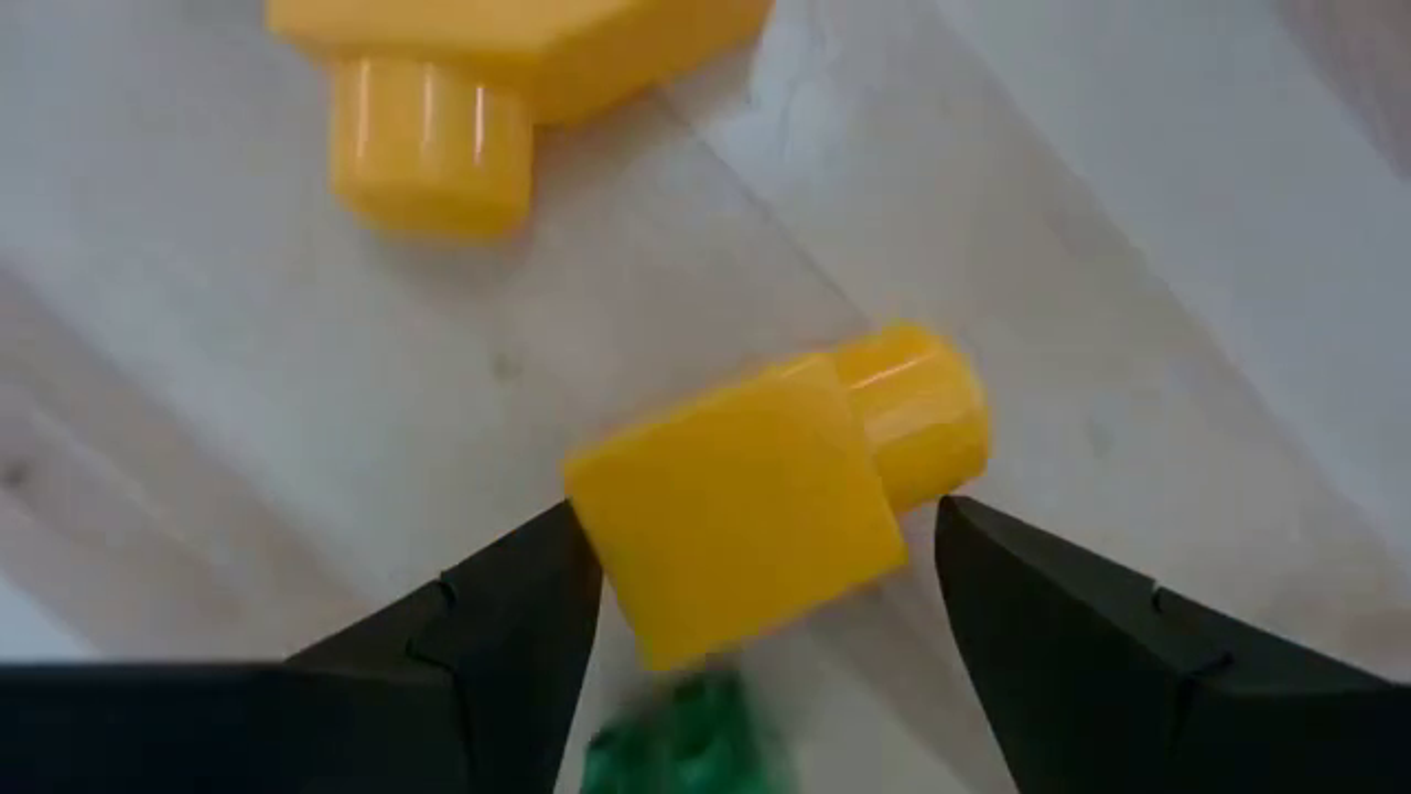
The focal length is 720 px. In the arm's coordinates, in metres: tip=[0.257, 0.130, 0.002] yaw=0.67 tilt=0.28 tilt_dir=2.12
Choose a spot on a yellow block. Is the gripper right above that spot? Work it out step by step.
Yellow block: pixel (750, 506)
Spot straight below the gripper: (774, 521)
Gap right in the image ~ -0.006 m
Gap up in the image ~ 0.006 m
Image right, in the arm's axes = (cos(yaw), sin(yaw)) = (cos(0.67), sin(0.67)) = (0.784, 0.621)
Image up, in the arm's axes = (-sin(yaw), cos(yaw)) = (-0.621, 0.784)
Move = gap right * image right + gap up * image up = -0.006 * (0.784, 0.621) + 0.006 * (-0.621, 0.784) = (-0.008, 0.001) m
New position = tip + move = (0.257, 0.130) + (-0.008, 0.001) = (0.249, 0.131) m
Length of the move = sqrt((-0.008)**2 + 0.001**2) = 0.008 m
Lined up (within 0.02 m)? 0.008 < 0.02, so yes
